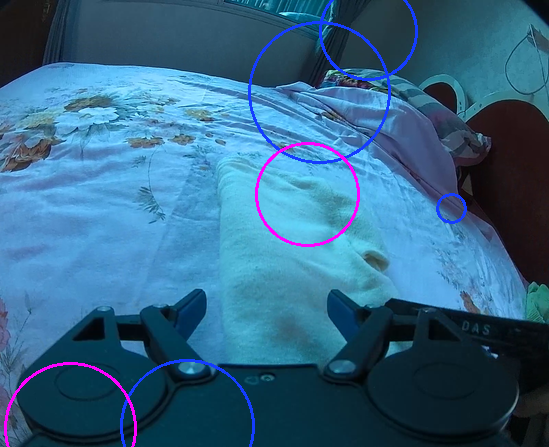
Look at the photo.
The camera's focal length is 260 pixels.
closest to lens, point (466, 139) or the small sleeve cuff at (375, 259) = the small sleeve cuff at (375, 259)
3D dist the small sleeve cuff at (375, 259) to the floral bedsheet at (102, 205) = 299 millimetres
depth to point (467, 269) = 431 millimetres
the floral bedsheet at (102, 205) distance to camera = 228 millimetres
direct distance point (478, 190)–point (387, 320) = 1170 millimetres
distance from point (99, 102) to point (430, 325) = 650 millimetres
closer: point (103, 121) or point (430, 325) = point (430, 325)
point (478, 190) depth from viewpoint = 827 millimetres
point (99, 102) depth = 425 millimetres
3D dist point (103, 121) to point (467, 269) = 794 millimetres
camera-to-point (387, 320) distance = 86 millimetres
